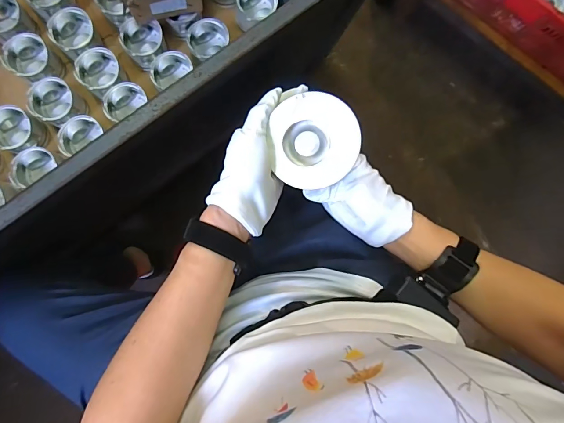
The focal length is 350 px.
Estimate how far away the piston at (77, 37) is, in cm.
78.8
